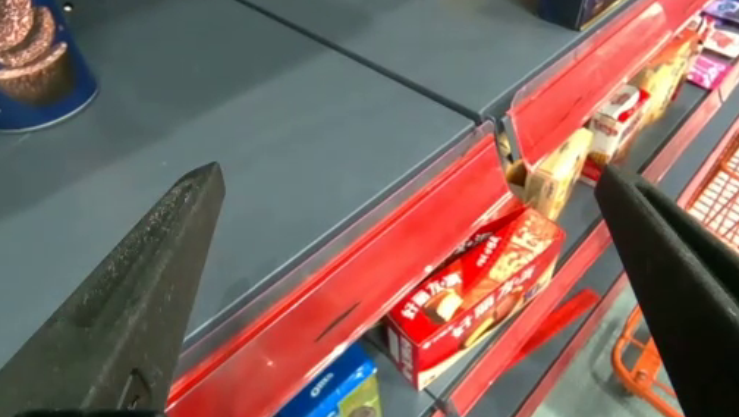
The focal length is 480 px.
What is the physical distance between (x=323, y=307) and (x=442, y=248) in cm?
6.7

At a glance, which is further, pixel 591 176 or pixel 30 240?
pixel 591 176

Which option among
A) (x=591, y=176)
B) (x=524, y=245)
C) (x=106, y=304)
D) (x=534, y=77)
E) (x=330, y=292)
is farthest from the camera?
(x=591, y=176)

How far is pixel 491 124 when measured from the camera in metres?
0.23

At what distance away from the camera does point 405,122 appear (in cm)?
23.6

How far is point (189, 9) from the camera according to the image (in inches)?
12.84

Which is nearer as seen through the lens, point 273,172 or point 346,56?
point 273,172

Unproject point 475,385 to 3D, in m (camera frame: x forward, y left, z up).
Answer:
(0.573, -0.124, -0.208)

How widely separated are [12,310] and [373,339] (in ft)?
1.43

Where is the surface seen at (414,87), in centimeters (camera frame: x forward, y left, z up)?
(25.7, -2.3, 6.4)

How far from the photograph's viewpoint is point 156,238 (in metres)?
0.10

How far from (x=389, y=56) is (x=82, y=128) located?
16.5 centimetres

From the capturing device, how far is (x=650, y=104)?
0.68m

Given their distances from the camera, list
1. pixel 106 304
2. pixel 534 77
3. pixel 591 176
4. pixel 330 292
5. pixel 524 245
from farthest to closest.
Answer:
pixel 591 176 → pixel 524 245 → pixel 534 77 → pixel 330 292 → pixel 106 304

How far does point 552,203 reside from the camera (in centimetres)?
60.6

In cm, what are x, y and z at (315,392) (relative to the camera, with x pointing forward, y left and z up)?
(44.3, 4.9, -16.8)

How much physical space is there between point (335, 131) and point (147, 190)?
0.09 meters

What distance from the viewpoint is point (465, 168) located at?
22.6cm

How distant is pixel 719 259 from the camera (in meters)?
0.09

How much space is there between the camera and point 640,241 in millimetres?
105

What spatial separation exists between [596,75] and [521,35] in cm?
5.0

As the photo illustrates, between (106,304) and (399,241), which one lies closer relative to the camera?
(106,304)

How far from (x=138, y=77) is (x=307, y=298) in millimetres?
177
